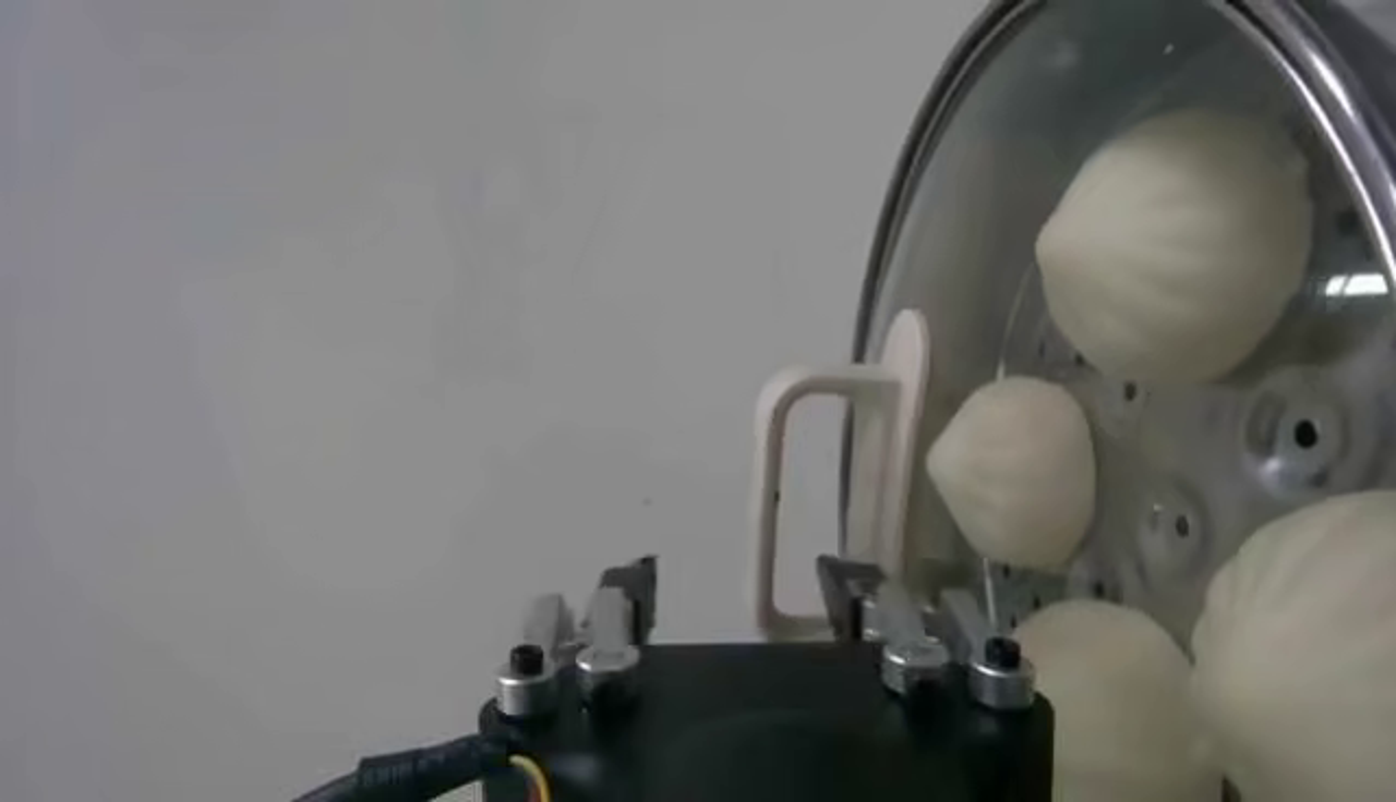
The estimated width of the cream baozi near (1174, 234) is 6.4 cm.
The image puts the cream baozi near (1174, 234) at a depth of 18.7 cm.
